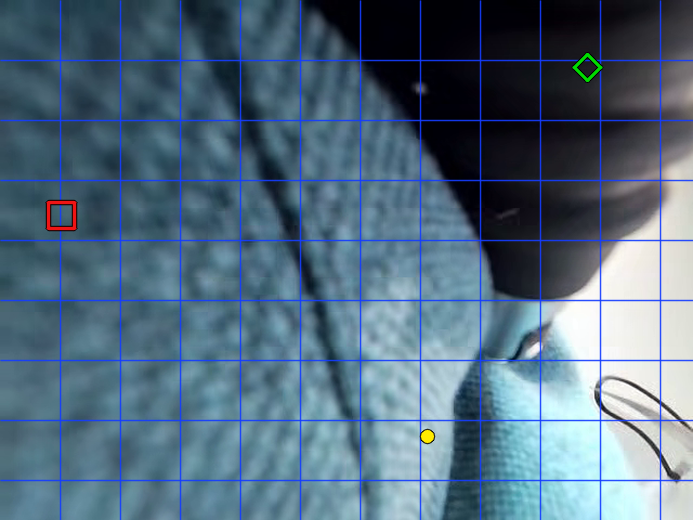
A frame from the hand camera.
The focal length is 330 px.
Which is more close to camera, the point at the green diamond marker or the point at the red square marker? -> The point at the red square marker
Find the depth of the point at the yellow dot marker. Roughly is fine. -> Roughly 61 mm
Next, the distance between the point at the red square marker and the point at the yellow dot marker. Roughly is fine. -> Roughly 62 mm
